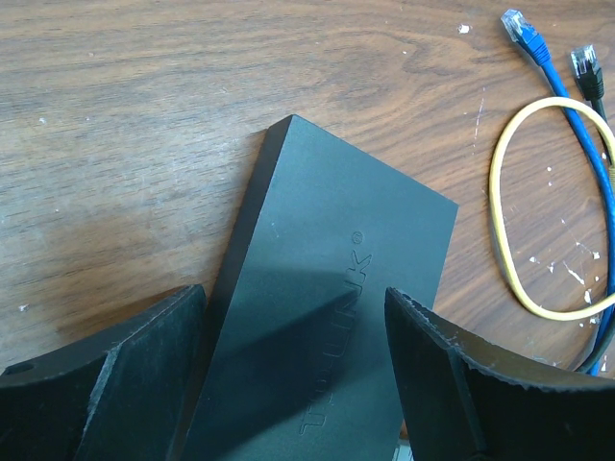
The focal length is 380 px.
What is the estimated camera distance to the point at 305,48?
173 mm

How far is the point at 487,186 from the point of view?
238 millimetres

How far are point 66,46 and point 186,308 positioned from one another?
0.328 feet

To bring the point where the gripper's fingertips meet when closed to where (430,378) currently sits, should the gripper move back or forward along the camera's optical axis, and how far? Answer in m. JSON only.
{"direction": "back", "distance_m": 0.054}

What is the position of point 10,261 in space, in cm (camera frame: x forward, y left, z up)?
(12.2, 10.0, -0.9)

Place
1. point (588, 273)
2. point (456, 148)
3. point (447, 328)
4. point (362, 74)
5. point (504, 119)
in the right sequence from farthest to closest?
point (588, 273) → point (504, 119) → point (456, 148) → point (362, 74) → point (447, 328)

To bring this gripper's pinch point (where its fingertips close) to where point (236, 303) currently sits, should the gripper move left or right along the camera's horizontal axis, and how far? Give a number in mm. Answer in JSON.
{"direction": "left", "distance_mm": 19}

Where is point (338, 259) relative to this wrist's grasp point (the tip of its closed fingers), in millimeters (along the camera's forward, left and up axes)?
(7, -18, 14)

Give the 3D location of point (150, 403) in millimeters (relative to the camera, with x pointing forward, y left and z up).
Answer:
(98, 43, -45)

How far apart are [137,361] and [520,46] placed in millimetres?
289

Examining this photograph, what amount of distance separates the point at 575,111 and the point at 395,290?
243 millimetres

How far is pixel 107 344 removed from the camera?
8.7cm

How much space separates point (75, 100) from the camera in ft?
0.426

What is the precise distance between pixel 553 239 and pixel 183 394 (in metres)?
0.272

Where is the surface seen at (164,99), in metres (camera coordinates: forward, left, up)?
(0.144, 0.058, 0.052)

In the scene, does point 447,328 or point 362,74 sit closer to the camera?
point 447,328

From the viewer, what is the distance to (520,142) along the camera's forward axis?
0.831 feet

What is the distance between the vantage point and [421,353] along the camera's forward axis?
10.1 cm

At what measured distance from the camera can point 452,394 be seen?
0.262 ft

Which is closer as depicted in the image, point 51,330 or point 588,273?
point 51,330

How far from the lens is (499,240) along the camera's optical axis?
240 millimetres

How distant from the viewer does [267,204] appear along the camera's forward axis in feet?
0.458

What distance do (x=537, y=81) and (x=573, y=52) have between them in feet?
0.175

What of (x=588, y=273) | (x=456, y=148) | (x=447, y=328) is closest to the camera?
(x=447, y=328)

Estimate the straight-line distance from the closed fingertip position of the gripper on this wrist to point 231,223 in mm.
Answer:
40

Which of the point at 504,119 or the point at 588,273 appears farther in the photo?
the point at 588,273

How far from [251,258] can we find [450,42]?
0.179 meters
